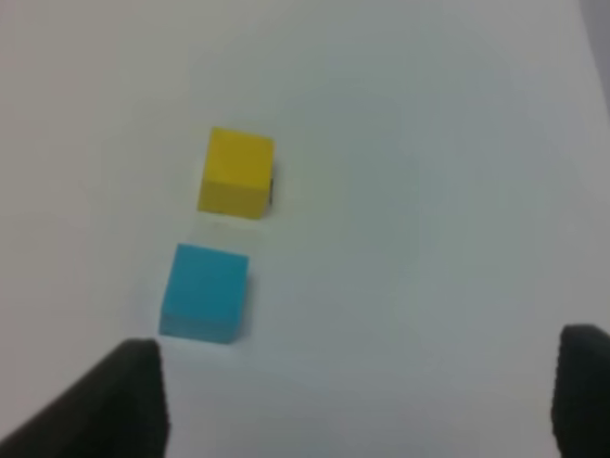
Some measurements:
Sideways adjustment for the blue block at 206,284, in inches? Left by 2.5 inches.
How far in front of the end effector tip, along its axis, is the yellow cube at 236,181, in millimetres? 262 millimetres.
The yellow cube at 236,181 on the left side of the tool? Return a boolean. True
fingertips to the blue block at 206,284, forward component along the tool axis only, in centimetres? 21.1 centimetres.
